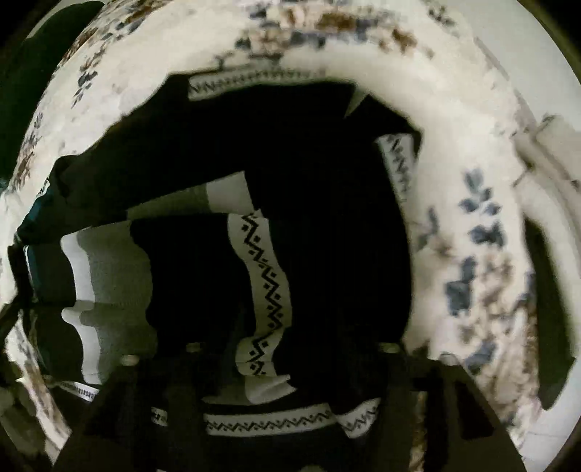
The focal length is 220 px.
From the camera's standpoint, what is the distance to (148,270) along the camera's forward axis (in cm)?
12.9

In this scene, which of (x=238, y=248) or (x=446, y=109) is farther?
(x=446, y=109)

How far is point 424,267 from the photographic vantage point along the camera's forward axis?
16.2 cm

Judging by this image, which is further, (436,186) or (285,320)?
(436,186)

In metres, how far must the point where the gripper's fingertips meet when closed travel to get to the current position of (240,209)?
0.068

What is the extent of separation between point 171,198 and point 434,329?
0.237 meters

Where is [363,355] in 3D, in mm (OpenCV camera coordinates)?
(28, 42, 77)

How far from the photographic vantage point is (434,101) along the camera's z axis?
6.51 inches

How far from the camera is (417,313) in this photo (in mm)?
160

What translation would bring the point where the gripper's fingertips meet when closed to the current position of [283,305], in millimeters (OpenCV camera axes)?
(-6, -2, 0)

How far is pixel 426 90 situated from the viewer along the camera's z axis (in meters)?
0.166

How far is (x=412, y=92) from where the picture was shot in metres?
0.166

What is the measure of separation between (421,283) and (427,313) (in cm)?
2.8

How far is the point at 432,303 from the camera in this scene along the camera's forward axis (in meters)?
0.161

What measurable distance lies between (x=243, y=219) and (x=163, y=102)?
5.60 inches

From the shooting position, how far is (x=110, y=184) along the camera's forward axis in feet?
0.436

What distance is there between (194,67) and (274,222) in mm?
197

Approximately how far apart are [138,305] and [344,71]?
0.880 ft

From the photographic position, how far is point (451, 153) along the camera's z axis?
0.165 meters

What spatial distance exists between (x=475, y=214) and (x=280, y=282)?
198 mm

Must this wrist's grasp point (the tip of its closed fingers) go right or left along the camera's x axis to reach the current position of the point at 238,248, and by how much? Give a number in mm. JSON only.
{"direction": "left", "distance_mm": 33}

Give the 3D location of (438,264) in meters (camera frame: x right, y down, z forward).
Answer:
(0.126, 0.015, 0.163)

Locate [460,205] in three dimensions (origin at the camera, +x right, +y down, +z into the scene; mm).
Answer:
(159, -39, 164)

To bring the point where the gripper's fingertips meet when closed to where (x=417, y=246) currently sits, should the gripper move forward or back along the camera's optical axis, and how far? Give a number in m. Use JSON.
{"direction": "forward", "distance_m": 0.033}
